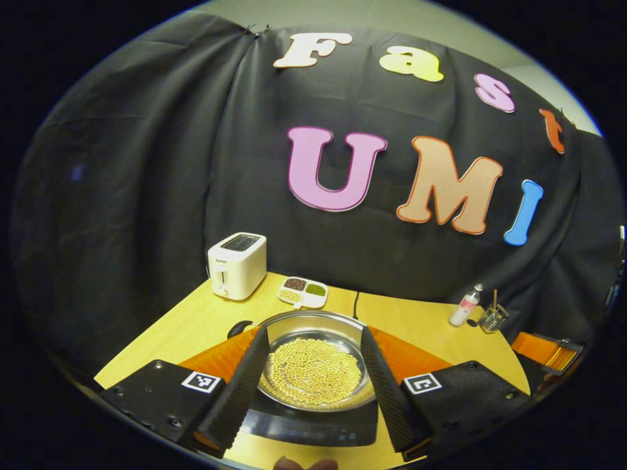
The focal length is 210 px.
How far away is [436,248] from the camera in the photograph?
0.615 meters

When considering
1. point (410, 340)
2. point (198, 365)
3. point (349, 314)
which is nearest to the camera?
point (198, 365)

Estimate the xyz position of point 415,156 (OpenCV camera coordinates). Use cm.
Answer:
(30.2, -26.9, 53.4)

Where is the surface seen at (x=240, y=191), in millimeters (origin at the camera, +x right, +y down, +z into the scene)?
(-247, -168, 664)

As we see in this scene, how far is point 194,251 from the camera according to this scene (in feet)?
2.372

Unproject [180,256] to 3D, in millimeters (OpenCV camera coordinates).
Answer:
(-500, 86, 668)

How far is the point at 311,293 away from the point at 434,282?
17.78 inches

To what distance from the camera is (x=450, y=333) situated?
0.498m

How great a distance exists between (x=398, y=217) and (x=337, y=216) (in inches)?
7.49

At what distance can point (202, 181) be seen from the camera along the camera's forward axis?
65.6cm

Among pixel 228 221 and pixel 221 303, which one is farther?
pixel 228 221

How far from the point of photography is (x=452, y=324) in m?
0.536

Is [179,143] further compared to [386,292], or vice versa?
[386,292]

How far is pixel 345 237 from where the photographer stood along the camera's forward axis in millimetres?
658

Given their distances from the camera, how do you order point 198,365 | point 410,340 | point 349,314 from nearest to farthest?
point 198,365
point 410,340
point 349,314

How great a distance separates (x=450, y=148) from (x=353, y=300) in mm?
653

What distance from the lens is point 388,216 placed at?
61.1cm

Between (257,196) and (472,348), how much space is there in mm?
912

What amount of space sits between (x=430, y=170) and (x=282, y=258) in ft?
1.938

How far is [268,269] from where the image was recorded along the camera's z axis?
0.750m

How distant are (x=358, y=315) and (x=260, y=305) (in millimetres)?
297

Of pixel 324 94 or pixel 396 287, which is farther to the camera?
pixel 396 287

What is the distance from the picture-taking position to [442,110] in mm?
457
